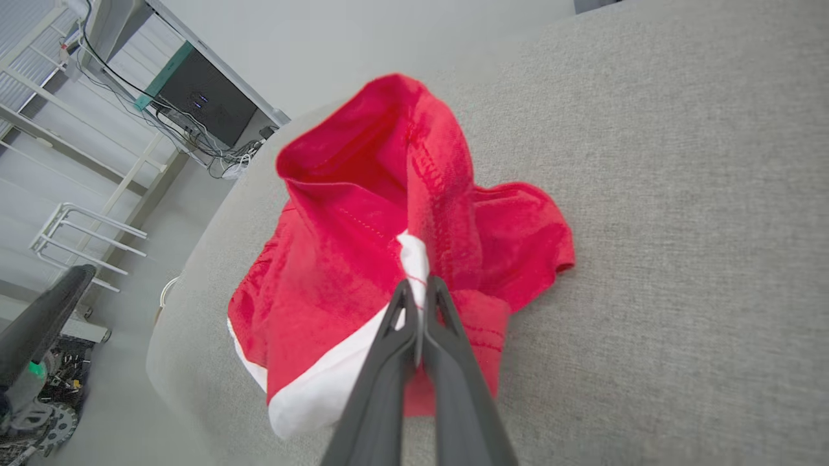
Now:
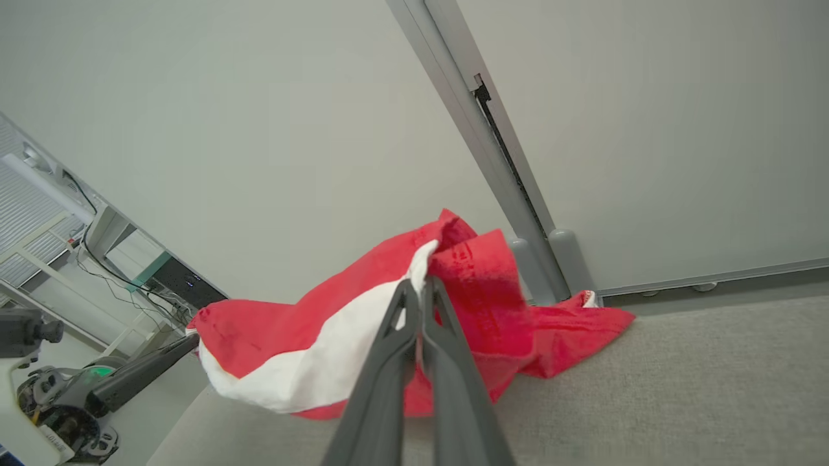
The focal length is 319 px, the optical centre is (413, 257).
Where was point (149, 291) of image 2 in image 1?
[157, 112]
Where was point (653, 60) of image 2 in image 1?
out of view
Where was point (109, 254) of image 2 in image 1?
[112, 59]
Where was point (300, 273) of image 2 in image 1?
[335, 57]
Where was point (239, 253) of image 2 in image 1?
[268, 32]
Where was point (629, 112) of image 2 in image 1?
out of view
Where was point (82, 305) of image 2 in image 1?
[87, 133]
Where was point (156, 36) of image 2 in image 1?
out of view
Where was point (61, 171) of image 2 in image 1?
out of view
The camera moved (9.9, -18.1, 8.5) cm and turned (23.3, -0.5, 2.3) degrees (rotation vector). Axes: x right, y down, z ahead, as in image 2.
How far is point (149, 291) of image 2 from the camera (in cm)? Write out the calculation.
Same point in image 1: (157, 112)
Lens distortion: small
Corrected for the turn = (157, 112) rotated by (-23.3, 0.5, -2.3) degrees = (180, 260)
Parallax in x = 180 - 149 = 31 px
Pixels from centre = 180 - 413 = -233 px
Depth = (focal length · move right - pixels from centre · move ahead) / parallax = (319 · 9.9 - (-233) · 8.5) / 31 = (3158.1 - (-1980.5)) / 31 = 5138.6 / 31 = 165.8 cm
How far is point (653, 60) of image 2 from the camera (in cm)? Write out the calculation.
Same point in image 1: out of view, so can't triangulate
Depth by eye ≈ 32.8 cm
